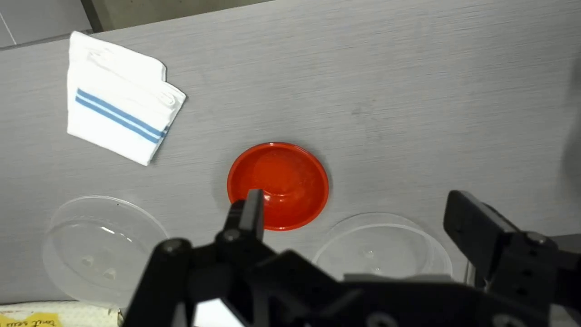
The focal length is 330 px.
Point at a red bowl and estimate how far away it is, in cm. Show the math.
Position in the image: (275, 167)
Edge pixels: (240, 154), (318, 214)
Size in the image = sqrt((318 - 240)^2 + (214 - 154)^2) = 98 px
True size ≈ 16.5 cm
Depth = focal length * true size / size in the image = 330 * 16.5 / 98 = 55.6 cm
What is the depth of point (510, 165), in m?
0.559
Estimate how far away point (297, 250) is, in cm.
66.6
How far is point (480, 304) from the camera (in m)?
0.085
